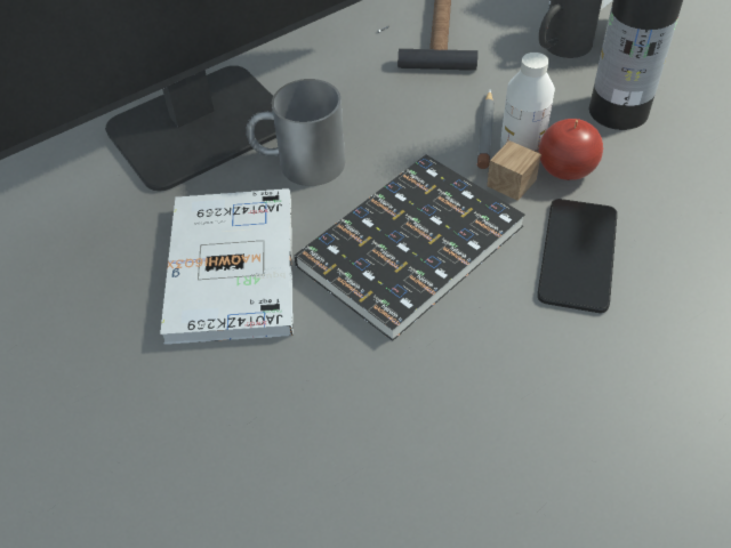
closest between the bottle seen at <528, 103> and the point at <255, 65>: The bottle seen at <528, 103>
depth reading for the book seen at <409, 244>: 94.7 cm
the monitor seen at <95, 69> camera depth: 96.3 cm
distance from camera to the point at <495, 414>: 83.0 cm
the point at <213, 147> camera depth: 107.8 cm
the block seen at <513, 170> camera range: 98.5 cm
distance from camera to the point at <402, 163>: 106.1 cm
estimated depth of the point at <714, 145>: 106.2 cm
